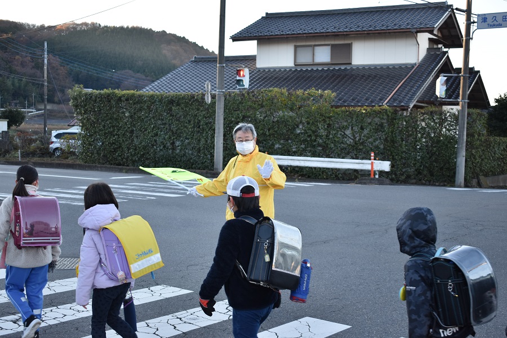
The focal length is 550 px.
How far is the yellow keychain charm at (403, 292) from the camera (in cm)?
322.9
